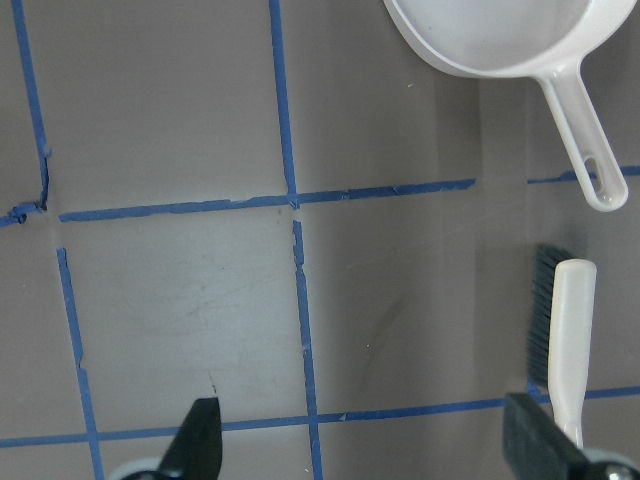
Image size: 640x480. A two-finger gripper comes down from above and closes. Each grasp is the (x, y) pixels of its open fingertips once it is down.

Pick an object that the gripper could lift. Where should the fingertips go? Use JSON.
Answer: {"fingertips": [[518, 338], [595, 344]]}

